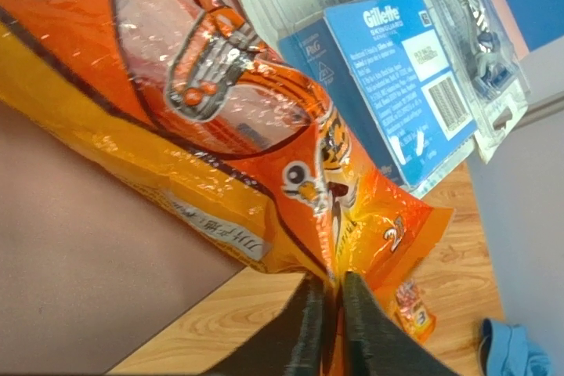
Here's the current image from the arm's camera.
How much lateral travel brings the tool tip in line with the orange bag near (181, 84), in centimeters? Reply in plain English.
To be in line with the orange bag near (181, 84), the fingertips should slide 3.6 centimeters to the left.

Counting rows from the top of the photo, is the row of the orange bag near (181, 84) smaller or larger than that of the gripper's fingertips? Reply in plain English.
The row number is smaller for the orange bag near (181, 84).

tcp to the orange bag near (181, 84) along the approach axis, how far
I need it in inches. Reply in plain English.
Along where the gripper points, the separation between its tips and the orange bag near (181, 84) is 0.7 inches.

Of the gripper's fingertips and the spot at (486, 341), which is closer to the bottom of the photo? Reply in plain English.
The spot at (486, 341) is closer to the bottom edge than the gripper's fingertips.

